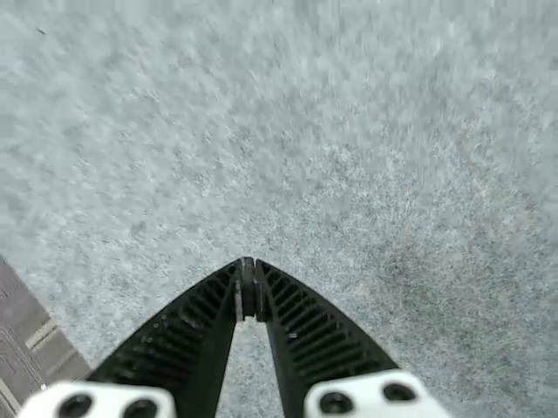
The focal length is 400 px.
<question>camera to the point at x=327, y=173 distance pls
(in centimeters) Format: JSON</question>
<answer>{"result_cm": 21.7}</answer>
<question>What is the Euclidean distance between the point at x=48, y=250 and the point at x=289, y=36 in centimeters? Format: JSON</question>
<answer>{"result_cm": 19.2}</answer>
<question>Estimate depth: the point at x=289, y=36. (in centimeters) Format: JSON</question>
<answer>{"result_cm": 21.9}</answer>
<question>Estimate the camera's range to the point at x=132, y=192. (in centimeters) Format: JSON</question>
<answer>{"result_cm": 23.5}</answer>
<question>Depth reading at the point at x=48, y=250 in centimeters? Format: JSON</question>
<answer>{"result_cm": 24.4}</answer>
